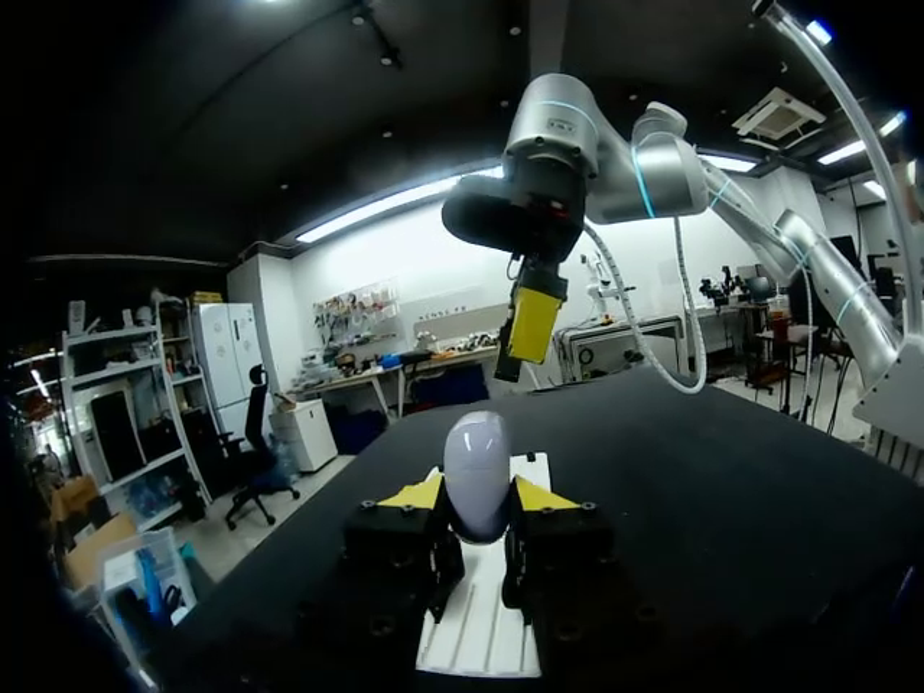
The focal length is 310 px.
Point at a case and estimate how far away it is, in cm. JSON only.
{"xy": [477, 469], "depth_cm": 9.2}
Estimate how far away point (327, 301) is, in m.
3.364
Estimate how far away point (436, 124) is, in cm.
247.9
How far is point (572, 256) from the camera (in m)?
2.893
